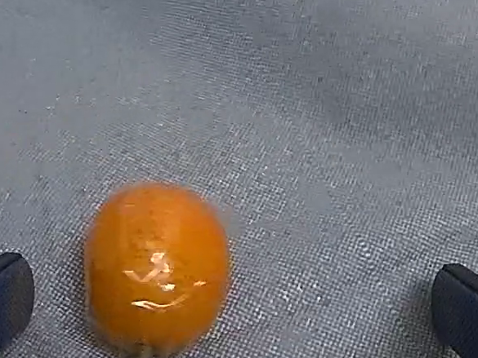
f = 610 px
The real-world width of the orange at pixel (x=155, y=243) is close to 3.1 cm.
